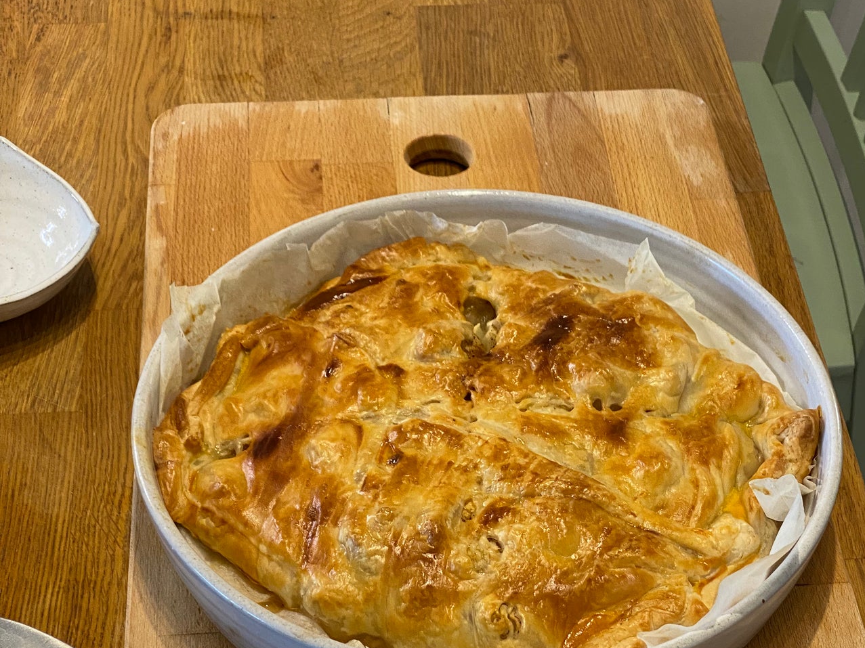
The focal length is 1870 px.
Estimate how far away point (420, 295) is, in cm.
80.2
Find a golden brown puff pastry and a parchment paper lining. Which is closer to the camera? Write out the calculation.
Golden brown puff pastry: pixel (478, 458), depth ≈ 73.2 cm
Parchment paper lining: pixel (491, 236), depth ≈ 84.5 cm
Depths: 73.2 < 84.5
Closer: golden brown puff pastry
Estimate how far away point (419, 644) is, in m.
0.70
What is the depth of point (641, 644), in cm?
68.4
